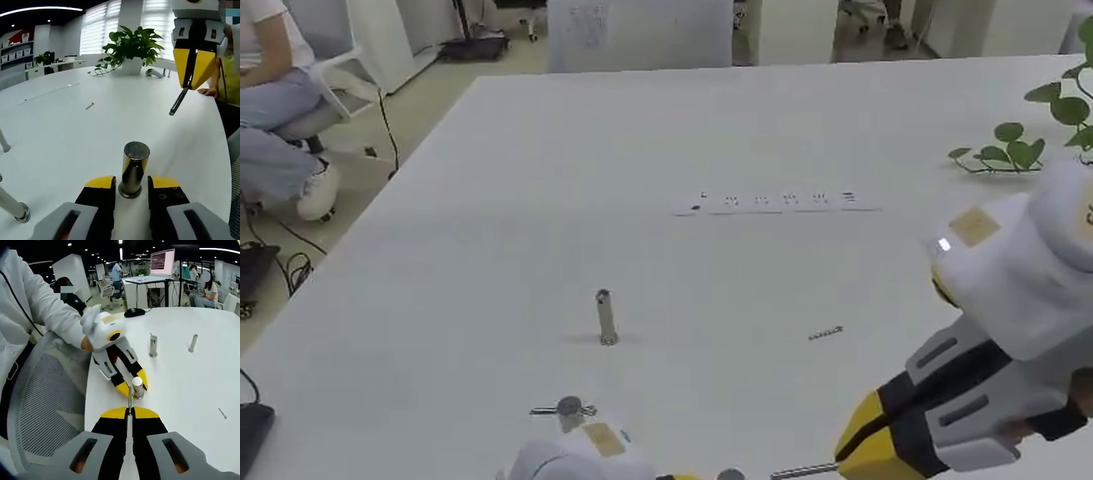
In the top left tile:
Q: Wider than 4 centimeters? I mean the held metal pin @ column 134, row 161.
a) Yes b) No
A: b)
